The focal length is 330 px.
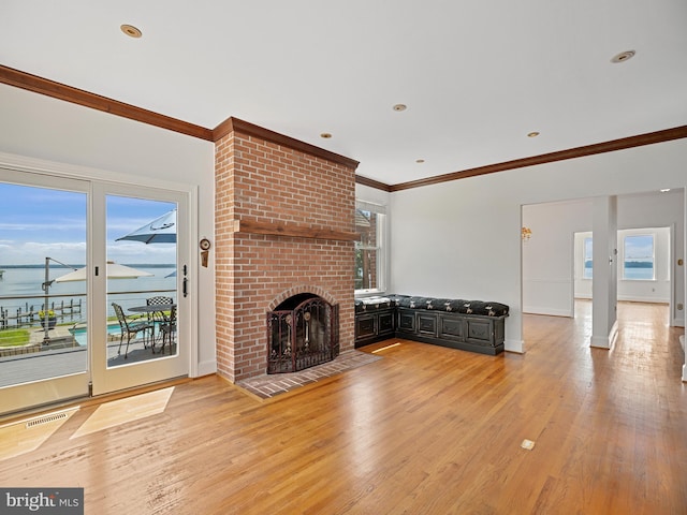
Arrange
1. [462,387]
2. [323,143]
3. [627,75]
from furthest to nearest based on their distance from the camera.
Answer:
[323,143], [462,387], [627,75]

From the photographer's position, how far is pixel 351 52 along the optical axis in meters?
2.31

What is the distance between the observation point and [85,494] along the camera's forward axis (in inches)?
71.5

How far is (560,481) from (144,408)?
3.14 m

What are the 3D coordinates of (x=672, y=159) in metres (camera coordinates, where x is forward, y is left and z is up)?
(3.66, -3.65, 1.09)

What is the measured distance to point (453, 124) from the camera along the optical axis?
3549mm

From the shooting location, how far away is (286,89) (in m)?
2.83

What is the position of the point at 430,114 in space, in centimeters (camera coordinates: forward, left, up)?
(329, -87, 143)

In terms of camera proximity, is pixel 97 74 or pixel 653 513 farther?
pixel 97 74

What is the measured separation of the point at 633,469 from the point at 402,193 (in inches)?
192

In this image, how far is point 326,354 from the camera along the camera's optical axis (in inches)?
165

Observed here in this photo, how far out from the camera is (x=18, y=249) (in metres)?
2.67

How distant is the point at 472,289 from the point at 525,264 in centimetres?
432

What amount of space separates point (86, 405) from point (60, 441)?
2.04 ft

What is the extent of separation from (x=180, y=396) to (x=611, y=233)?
6.35 m

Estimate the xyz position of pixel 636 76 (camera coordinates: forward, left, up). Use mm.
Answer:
(2611, -2312, 1430)

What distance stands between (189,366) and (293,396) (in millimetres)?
1287

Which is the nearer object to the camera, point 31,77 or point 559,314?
point 31,77

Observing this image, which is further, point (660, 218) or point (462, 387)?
point (660, 218)

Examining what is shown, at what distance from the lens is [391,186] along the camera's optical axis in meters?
6.26

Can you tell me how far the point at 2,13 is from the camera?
1.96 meters

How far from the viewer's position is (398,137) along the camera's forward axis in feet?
12.8

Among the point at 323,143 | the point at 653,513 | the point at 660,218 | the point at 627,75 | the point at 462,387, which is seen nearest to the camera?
the point at 653,513
